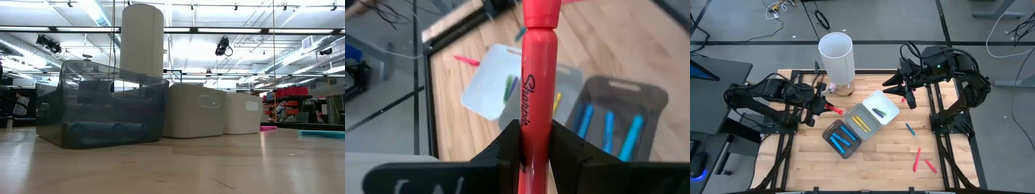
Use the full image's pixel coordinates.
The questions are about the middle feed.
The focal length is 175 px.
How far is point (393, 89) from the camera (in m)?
2.239
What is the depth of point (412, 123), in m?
1.901
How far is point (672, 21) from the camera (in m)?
0.420
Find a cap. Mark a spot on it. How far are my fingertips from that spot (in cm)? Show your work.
Where the fingertips would meet: at (535, 129), depth ≈ 11.0 cm
Cap: at (540, 12), depth ≈ 7.9 cm
Forward = object depth − fingertip depth = 7.9 − 11.0 = -3.1 cm
Right of the fingertips ≈ 0.0 cm
Down from the fingertips ≈ -5.8 cm
Total distance = √(forward² + right² + down²) = √((-3.1)² + 0.0² + (-5.8)²) = 6.6 cm
